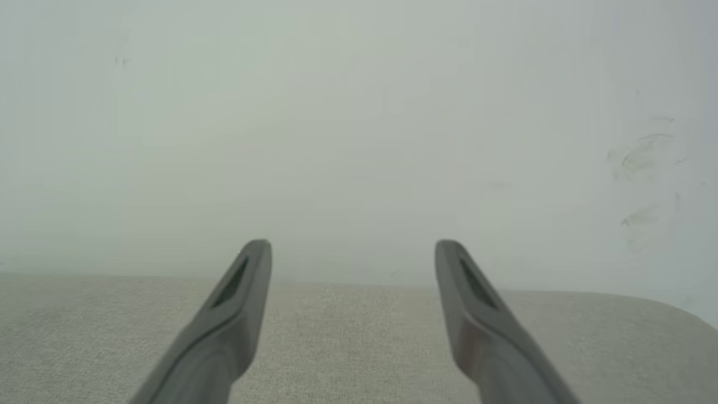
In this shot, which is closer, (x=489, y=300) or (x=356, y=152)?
(x=489, y=300)

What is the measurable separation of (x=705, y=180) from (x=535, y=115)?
257 millimetres

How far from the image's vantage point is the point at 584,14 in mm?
528

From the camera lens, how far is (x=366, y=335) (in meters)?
0.38

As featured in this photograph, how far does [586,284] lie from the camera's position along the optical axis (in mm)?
643

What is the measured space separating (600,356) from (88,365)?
0.45 metres

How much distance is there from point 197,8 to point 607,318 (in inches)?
24.52

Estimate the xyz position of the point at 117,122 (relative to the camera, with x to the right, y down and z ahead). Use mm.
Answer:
(-369, -122, 629)

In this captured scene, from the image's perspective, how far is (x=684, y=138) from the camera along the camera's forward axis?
1.845 feet

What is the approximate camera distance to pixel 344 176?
624mm

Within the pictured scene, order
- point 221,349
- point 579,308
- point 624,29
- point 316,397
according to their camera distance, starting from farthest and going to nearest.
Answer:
point 624,29, point 579,308, point 316,397, point 221,349

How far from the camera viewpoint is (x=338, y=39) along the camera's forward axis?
564 millimetres

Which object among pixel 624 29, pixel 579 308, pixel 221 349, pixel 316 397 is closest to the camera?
pixel 221 349

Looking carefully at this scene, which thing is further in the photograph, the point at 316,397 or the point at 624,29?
the point at 624,29

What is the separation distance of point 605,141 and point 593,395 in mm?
379

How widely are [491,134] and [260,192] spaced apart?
34.9cm

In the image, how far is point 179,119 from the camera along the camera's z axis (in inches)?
24.32

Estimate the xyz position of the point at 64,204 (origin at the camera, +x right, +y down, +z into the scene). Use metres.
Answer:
(-0.502, 0.003, 0.686)

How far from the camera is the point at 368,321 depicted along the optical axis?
40.8cm

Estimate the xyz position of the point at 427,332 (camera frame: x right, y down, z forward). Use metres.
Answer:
(0.065, 0.124, 0.390)

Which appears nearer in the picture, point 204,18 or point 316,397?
point 316,397

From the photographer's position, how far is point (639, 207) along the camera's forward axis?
598 millimetres

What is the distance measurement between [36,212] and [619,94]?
926 millimetres
